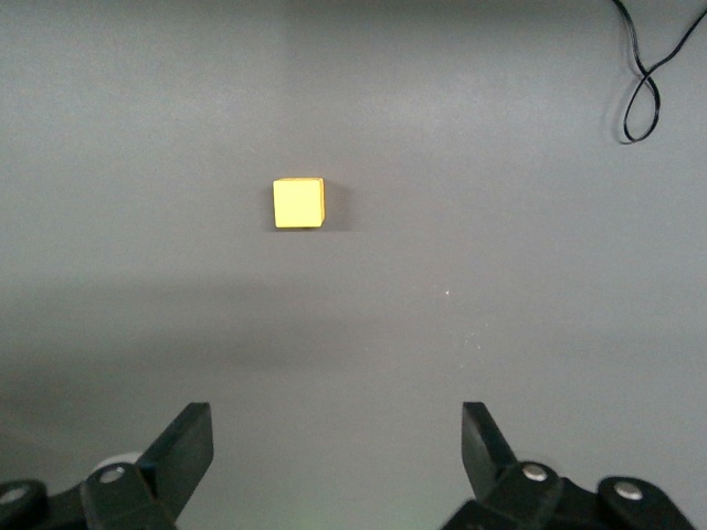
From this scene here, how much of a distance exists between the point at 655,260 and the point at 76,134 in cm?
71.4

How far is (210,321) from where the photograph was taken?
546 millimetres

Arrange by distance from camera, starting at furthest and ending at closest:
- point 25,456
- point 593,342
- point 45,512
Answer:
1. point 25,456
2. point 593,342
3. point 45,512

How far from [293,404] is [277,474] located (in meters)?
0.113

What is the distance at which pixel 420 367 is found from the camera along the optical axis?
56.2cm

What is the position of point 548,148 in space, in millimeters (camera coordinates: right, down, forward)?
(224, -138, 497)

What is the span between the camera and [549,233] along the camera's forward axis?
521mm

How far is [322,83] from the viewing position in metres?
0.479

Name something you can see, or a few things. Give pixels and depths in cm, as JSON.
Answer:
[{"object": "block", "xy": [298, 203], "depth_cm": 45.8}]

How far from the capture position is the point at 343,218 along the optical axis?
20.29 inches

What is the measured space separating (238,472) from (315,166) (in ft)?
1.430

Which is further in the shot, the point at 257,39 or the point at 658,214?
the point at 658,214

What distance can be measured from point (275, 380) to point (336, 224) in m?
0.223

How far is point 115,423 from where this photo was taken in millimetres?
580

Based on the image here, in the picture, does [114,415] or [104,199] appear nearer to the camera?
[104,199]

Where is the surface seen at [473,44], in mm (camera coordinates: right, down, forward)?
(130, -246, 470)

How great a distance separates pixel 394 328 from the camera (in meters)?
0.549

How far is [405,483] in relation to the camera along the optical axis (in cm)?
60.4
